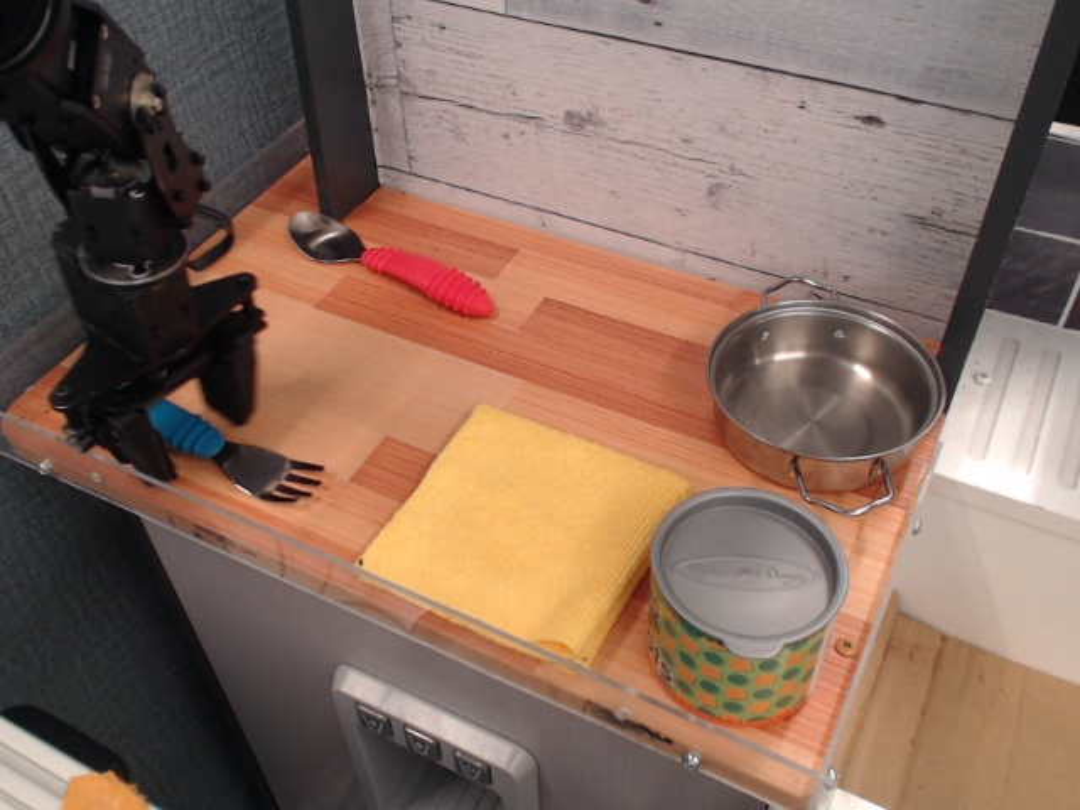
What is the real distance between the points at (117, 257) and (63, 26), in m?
0.100
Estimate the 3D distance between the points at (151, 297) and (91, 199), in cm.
4.7
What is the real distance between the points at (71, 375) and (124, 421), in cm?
2.7
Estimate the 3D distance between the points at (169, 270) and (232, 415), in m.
0.109
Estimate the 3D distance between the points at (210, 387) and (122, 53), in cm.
18.3
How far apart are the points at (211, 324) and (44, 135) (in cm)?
12.3
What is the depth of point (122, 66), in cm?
33.9
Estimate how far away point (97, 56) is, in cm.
32.3
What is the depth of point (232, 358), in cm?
45.7
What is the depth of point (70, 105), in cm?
31.5
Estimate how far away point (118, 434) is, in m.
0.422
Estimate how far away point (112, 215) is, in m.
0.377
